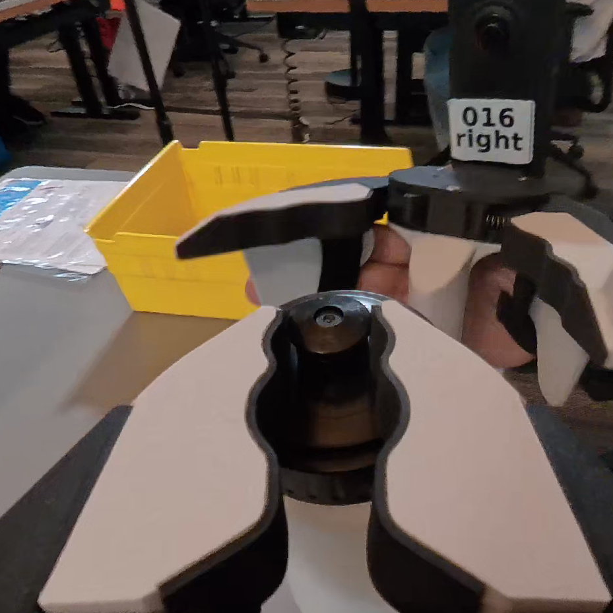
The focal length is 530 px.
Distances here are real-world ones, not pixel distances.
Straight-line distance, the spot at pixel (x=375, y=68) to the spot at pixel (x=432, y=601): 185 centimeters.
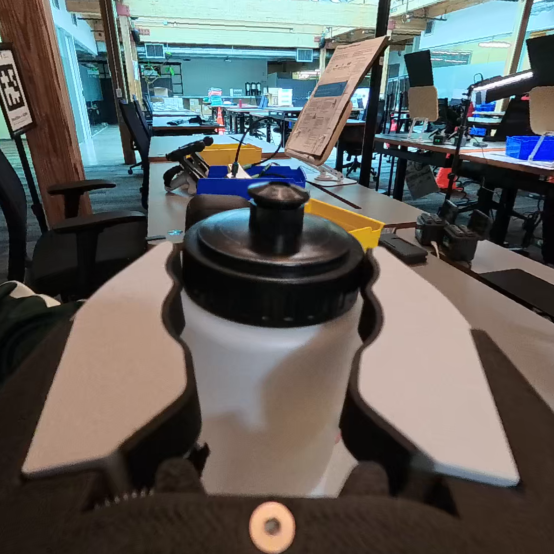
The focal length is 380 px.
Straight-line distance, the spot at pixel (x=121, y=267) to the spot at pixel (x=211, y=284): 114 centimeters.
